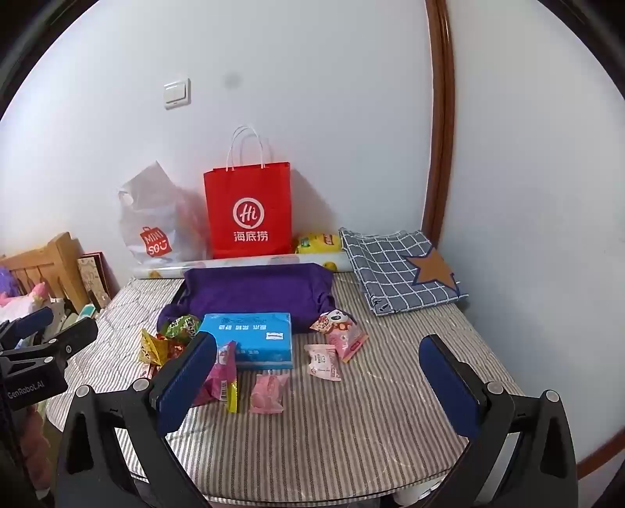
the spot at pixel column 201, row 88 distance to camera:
0.49 meters.
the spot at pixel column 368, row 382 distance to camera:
0.34 meters.
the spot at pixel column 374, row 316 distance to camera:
0.48 meters.
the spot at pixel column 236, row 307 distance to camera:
0.49 meters.
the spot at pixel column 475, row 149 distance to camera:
0.49 meters.
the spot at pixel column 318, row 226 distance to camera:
0.76 meters.
